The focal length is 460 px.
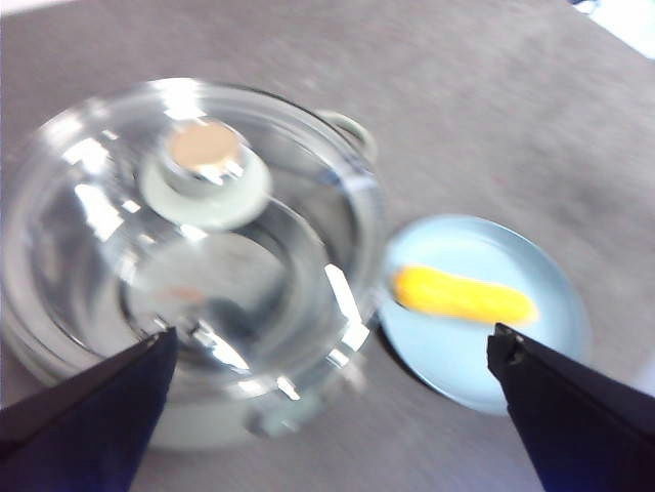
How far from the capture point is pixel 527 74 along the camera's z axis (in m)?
0.69

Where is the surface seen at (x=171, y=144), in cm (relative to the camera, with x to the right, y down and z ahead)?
(-8.9, -5.6, 25.5)

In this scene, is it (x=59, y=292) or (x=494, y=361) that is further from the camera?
(x=59, y=292)

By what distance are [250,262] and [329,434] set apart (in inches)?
6.12

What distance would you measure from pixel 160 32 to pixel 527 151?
490mm

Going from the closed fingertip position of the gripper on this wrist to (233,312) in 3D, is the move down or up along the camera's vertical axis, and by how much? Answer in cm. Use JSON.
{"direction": "down", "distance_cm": 2.7}

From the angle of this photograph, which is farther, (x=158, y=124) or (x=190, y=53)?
(x=190, y=53)

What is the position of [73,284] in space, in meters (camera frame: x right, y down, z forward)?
(-0.174, 0.025, 0.310)

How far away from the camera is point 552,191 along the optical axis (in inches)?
22.26

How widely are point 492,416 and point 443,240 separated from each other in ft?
1.34

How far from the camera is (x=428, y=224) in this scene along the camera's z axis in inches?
18.61

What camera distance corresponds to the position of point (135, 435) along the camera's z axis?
64 mm

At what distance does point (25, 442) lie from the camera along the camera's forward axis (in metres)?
0.06

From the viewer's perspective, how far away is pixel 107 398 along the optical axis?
77 mm

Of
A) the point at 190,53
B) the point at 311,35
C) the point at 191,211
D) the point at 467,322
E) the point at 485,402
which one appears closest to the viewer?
the point at 485,402

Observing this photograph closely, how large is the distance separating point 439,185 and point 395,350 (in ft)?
0.70

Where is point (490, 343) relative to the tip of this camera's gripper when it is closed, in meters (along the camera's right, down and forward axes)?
(0.037, -0.004, -0.021)

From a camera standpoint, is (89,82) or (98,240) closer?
(98,240)

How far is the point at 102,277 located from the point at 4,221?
85 mm

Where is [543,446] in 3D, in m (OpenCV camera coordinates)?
(0.028, 0.027, 0.063)

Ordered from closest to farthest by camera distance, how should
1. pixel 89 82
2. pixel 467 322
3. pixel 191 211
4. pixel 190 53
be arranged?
pixel 191 211
pixel 467 322
pixel 89 82
pixel 190 53

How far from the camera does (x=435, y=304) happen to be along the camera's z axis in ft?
1.39

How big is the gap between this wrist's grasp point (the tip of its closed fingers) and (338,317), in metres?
0.15

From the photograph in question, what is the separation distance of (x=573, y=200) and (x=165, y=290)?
1.553 ft

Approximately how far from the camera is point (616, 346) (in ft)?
1.53

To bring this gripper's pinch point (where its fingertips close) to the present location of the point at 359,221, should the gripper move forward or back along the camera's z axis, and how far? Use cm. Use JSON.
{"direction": "forward", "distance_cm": 20.3}

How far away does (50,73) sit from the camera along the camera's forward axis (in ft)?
1.71
